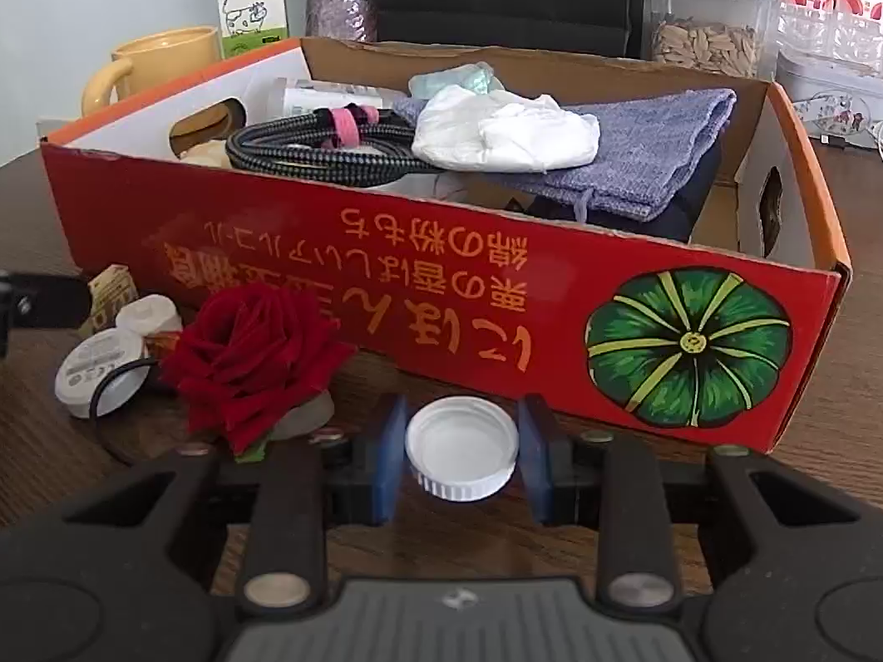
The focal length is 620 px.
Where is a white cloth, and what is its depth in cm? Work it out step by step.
Position in the image: (500, 129)
Opposite edges: (417, 123), (598, 143)
Span in the image = √((598 - 417)² + (143 - 123)²) = 182 px
Real span ≈ 7.1 cm
Distance = focal length × real span / span in the image = 620 × 7.1 / 182 = 24.2 cm
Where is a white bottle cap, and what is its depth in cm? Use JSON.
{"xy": [153, 314], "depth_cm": 22.8}
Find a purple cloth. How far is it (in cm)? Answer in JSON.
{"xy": [652, 141], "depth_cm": 23.7}
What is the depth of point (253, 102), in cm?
37.7
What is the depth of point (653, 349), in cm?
16.9
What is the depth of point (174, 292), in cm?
24.6
